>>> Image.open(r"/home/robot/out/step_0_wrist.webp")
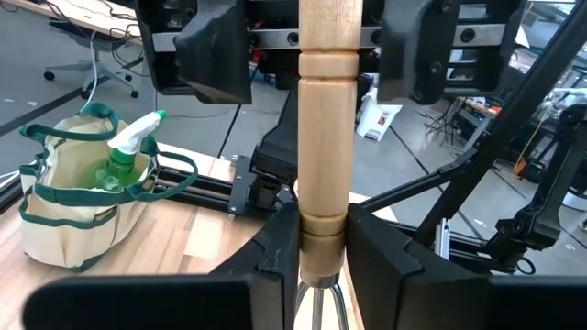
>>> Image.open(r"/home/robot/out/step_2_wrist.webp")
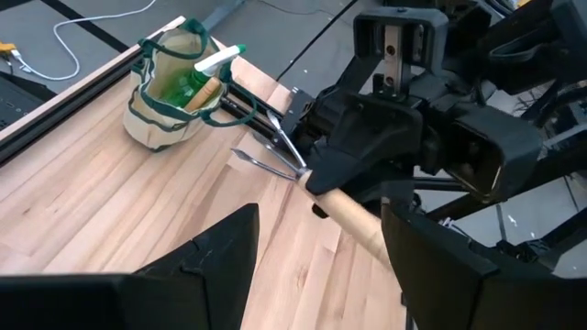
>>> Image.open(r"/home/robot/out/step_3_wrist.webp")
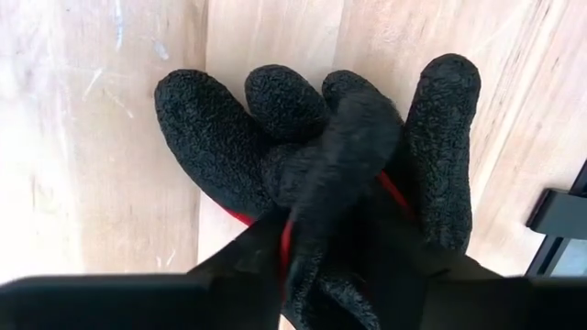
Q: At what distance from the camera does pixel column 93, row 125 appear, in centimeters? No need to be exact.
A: Around 11 centimeters
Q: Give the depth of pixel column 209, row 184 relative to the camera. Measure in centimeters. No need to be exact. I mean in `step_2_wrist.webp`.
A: Around 54 centimeters
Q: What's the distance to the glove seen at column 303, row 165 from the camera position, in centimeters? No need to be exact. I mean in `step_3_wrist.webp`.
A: Around 9 centimeters
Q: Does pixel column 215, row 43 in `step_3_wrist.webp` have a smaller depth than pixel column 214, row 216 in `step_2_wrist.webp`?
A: Yes
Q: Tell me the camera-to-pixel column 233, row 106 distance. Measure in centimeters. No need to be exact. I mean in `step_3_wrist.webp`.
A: Around 10 centimeters
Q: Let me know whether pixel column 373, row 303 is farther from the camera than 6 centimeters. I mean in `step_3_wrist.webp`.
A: Yes
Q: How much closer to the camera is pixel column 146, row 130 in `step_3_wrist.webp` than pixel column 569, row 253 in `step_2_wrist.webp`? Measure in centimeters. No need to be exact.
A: 53 centimeters
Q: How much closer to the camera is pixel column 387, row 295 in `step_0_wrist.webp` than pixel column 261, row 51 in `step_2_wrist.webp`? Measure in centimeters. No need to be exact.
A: 216 centimeters
